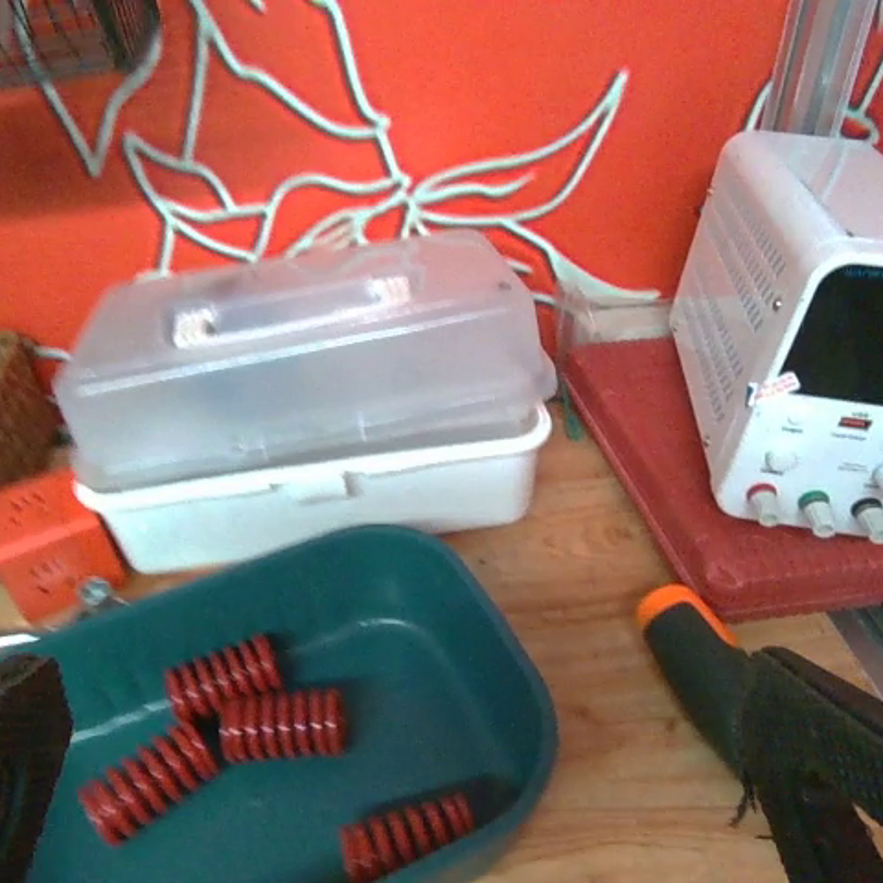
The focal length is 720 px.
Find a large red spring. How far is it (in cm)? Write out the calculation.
Location: (166, 771)
Opposite edges: (131, 758), (167, 810)
Size in the image = √((167 − 131)² + (810 − 758)²) = 63 px
Real size ≈ 2.7 cm
Depth = focal length × real size / size in the image = 720 × 2.7 / 63 = 30.9 cm
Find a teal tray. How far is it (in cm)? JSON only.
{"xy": [374, 611], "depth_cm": 38.2}
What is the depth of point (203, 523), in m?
0.401
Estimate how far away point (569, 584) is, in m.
0.402
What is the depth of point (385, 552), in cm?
36.1
